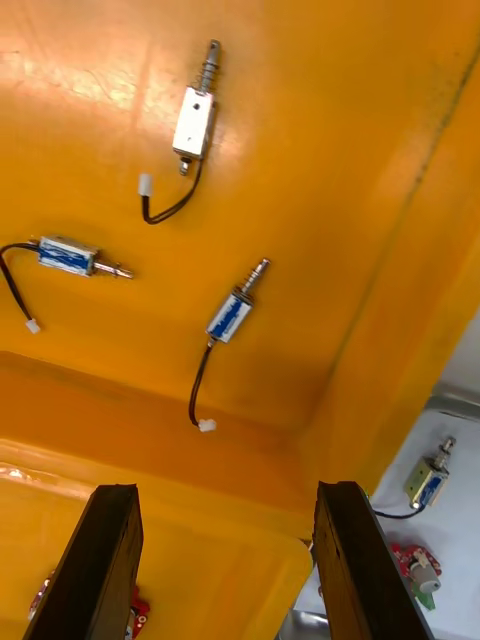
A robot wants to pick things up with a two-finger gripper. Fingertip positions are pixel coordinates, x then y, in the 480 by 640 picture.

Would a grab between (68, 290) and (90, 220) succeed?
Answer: Yes

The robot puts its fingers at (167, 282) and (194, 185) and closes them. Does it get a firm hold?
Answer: No

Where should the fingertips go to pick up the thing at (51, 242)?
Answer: [[84, 289], [96, 227]]

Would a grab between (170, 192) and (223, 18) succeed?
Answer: No

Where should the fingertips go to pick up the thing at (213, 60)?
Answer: [[163, 102], [234, 123]]

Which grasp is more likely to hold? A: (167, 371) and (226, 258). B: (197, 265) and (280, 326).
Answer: B

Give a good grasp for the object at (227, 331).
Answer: [[213, 279], [266, 311]]

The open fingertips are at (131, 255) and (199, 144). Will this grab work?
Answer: Yes

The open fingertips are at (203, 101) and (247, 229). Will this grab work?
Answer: No

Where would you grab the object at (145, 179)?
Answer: [[134, 134], [189, 253]]

